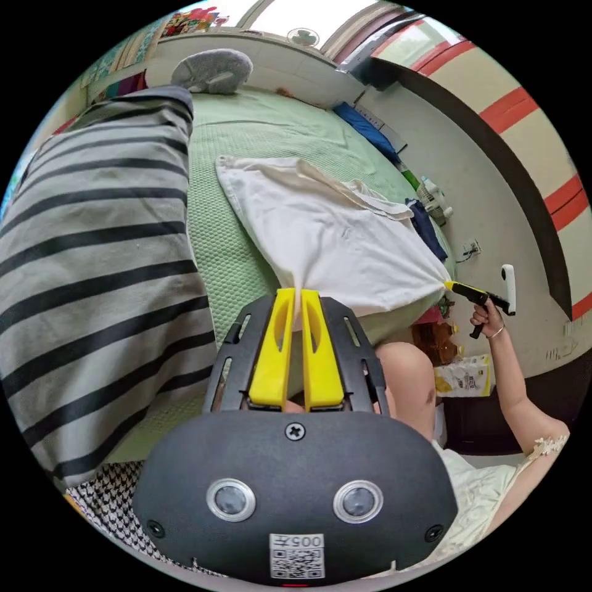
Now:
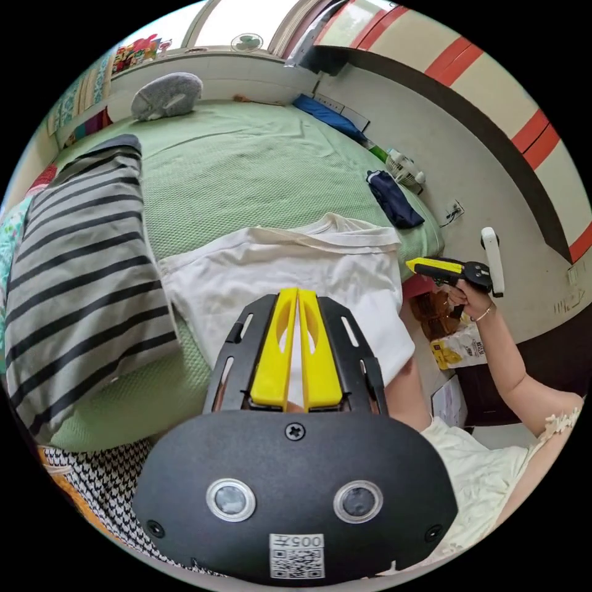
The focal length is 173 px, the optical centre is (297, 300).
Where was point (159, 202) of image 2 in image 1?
[199, 184]
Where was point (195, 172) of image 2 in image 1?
[244, 159]
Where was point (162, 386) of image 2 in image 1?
[188, 416]
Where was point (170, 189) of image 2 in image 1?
[213, 171]
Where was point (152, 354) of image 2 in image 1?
[189, 390]
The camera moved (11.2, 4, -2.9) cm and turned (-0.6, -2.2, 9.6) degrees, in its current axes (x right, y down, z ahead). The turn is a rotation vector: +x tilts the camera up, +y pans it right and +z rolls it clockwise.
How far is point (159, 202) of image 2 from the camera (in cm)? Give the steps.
Match in image 1: (199, 184)
Lens distortion: too large to triangulate
Estimated depth ≈ 29.1 cm
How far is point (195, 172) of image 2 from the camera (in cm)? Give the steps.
Match in image 1: (244, 159)
Lens distortion: too large to triangulate
Estimated depth ≈ 35.2 cm
